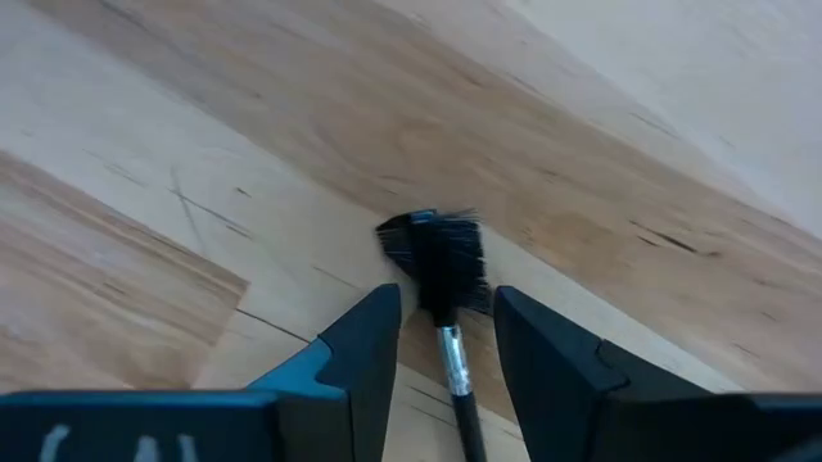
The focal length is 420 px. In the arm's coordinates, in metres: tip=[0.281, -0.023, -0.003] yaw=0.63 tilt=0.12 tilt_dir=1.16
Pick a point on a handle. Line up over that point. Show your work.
Handle: at (464, 402)
Where the gripper would land: (452, 307)
Offset right in the image ≈ 0.003 m
Offset up in the image ≈ -0.026 m
Image right, in the arm's axes = (cos(yaw), sin(yaw)) = (cos(0.63), sin(0.63)) = (0.808, 0.589)
Image up, in the arm's axes = (-sin(yaw), cos(yaw)) = (-0.589, 0.808)
Move = offset right * image right + offset up * image up = 0.003 * (0.808, 0.589) + (-0.026) * (-0.589, 0.808) = (0.018, -0.019) m
New position = tip + move = (0.281, -0.023) + (0.018, -0.019) = (0.299, -0.042) m
Distance to move = sqrt(0.018^2 + (-0.019)^2) = 0.026 m
Already lined up (within 0.02 m)? 0.026 >= 0.02, so no
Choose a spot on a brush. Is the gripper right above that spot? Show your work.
Brush: at (429, 239)
Where the gripper would land: (452, 307)
Offset right in the image ≈ -0.007 m
Offset up in the image ≈ 0.020 m
Image right, in the arm's axes = (cos(yaw), sin(yaw)) = (cos(0.63), sin(0.63)) = (0.808, 0.589)
Image up, in the arm's axes = (-sin(yaw), cos(yaw)) = (-0.589, 0.808)
Move = offset right * image right + offset up * image up = -0.007 * (0.808, 0.589) + 0.020 * (-0.589, 0.808) = (-0.017, 0.012) m
New position = tip + move = (0.281, -0.023) + (-0.017, 0.012) = (0.264, -0.011) m
Distance to move = sqrt((-0.017)^2 + 0.012^2) = 0.021 m
Lined up (within 0.02 m)? 0.021 >= 0.02, so no
